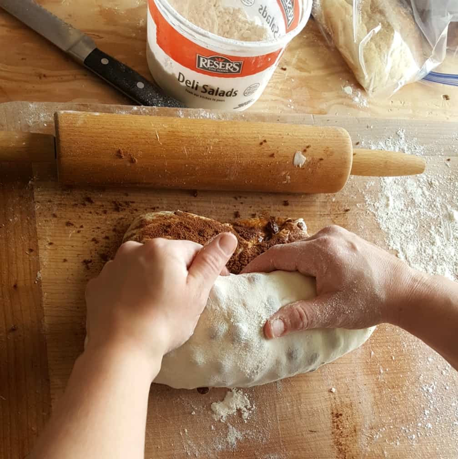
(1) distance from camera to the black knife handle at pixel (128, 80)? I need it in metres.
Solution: 0.693 metres from the camera.
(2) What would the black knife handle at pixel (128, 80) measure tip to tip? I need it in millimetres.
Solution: Best guess, 105 millimetres.
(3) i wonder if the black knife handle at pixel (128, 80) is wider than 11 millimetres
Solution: Yes
